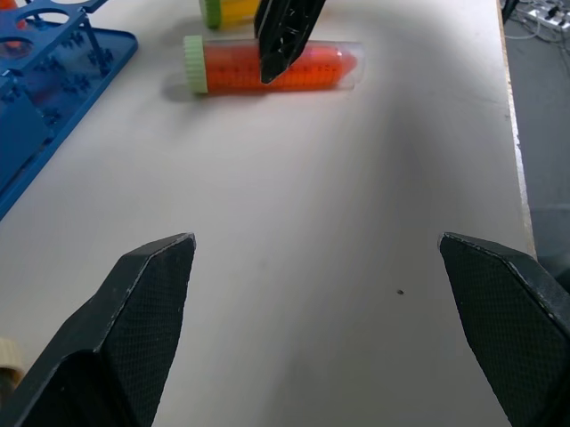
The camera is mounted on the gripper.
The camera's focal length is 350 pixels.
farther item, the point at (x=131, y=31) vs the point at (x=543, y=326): The point at (x=131, y=31)
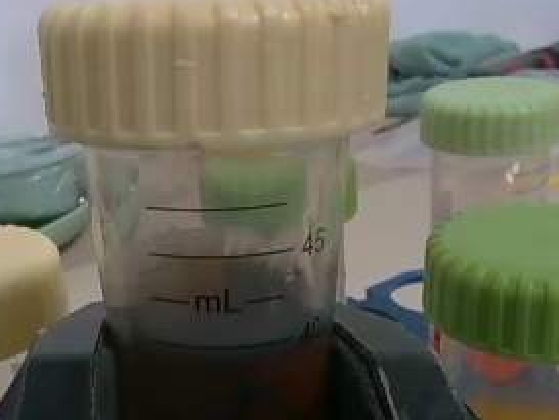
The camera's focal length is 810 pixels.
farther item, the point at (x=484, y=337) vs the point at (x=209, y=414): The point at (x=484, y=337)
